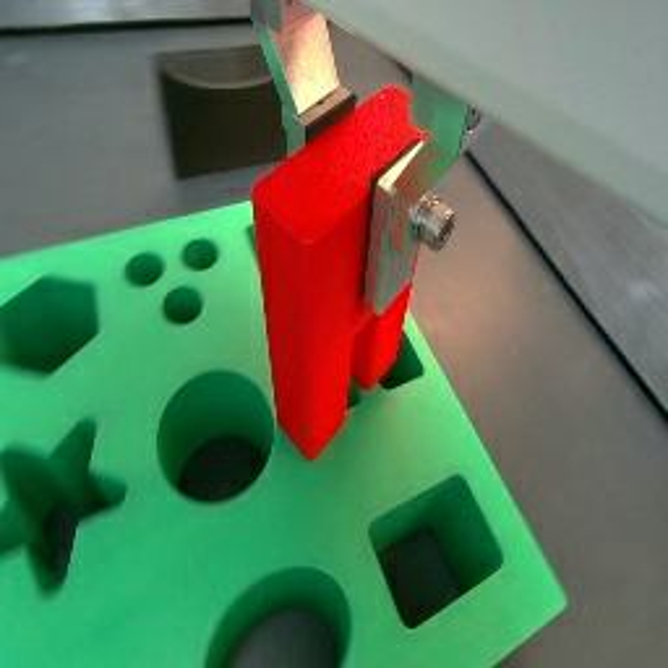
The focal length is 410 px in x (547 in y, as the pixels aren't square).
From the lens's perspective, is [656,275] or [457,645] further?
[656,275]

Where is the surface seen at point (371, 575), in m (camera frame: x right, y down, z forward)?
(0.019, 0.073, 0.165)

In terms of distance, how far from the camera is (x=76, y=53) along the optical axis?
44.3cm

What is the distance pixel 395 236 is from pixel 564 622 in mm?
196

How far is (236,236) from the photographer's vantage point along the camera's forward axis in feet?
0.832

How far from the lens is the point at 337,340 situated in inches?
5.65

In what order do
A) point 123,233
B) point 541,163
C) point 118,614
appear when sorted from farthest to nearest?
point 541,163 → point 123,233 → point 118,614

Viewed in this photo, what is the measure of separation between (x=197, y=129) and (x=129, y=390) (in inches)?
8.08

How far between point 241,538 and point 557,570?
17.7cm

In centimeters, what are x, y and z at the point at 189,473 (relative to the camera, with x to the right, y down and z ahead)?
(-7.7, 5.7, 22.8)

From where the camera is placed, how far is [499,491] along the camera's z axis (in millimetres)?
190

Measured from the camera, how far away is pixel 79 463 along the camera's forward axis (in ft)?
0.629

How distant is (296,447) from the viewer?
0.189m

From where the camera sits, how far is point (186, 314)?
0.786 ft

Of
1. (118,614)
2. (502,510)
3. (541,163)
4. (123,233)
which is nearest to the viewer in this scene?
(118,614)

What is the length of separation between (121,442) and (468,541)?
16.6 centimetres

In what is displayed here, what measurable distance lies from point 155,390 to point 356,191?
0.131m

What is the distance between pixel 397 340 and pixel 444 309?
0.133m

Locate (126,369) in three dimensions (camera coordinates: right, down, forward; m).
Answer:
(-0.098, 0.012, 0.199)

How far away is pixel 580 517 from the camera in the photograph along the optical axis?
0.242 meters

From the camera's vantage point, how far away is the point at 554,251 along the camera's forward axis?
1.144 feet

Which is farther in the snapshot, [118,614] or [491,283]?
[491,283]

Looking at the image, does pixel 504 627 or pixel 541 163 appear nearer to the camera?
pixel 504 627
